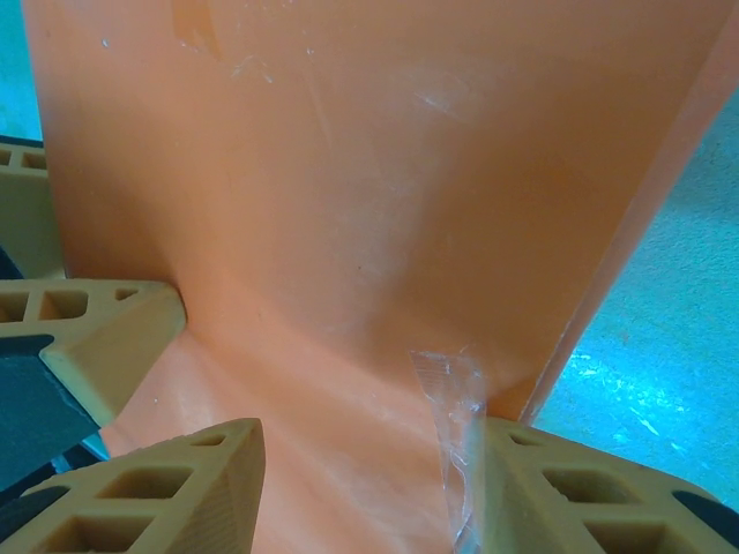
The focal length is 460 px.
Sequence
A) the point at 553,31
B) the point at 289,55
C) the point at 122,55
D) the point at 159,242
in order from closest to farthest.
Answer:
the point at 553,31, the point at 289,55, the point at 122,55, the point at 159,242

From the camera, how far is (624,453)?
0.150 metres

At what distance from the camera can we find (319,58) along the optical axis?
8.0 cm

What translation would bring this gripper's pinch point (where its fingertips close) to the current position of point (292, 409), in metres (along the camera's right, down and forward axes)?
(-0.021, 0.002, 0.028)

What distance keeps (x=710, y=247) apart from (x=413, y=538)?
0.110 meters

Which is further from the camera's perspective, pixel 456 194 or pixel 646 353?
pixel 646 353

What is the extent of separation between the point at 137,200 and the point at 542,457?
11.4 cm

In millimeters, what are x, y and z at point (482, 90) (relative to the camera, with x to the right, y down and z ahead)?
(17, -28, 68)

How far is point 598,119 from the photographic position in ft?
0.208

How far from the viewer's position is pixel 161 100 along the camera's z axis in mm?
104

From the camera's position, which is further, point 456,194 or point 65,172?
point 65,172

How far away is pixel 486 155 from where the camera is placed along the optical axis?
0.234ft

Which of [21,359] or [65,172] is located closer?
[21,359]

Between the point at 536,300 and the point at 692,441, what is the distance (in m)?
0.104

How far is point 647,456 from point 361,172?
0.447 feet

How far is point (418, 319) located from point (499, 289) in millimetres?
18

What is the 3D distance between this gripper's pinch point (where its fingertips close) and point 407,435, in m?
0.012

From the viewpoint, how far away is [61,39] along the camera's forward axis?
110 mm

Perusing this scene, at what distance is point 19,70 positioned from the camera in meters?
0.251

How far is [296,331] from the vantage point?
0.108 metres

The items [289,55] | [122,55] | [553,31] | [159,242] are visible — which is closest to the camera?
[553,31]

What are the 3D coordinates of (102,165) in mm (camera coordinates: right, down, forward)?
(-72, -30, 123)

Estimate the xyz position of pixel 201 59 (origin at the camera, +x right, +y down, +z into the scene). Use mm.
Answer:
(-34, -45, 94)

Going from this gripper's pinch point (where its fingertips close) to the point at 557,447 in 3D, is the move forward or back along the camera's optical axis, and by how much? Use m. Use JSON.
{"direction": "back", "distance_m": 0.018}

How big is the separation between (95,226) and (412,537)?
128 mm

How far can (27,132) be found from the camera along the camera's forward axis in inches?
10.58

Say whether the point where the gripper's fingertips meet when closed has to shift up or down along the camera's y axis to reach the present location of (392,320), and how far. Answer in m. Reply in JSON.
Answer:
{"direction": "up", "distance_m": 0.025}
